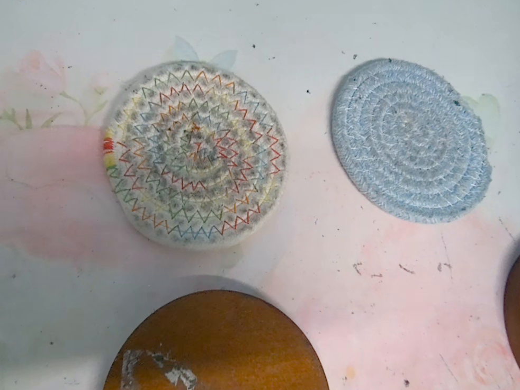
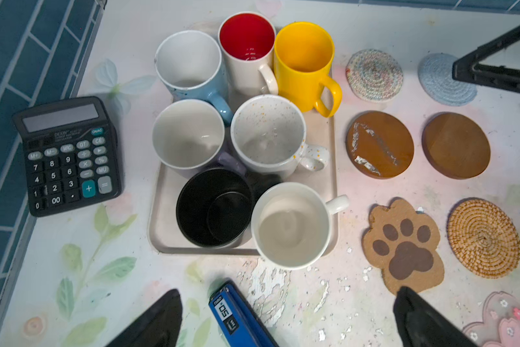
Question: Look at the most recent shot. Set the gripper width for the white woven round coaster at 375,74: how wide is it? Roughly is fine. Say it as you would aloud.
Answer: Eleven centimetres.

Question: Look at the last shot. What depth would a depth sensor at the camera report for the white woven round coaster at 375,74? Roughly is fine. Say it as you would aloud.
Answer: Forty-one centimetres.

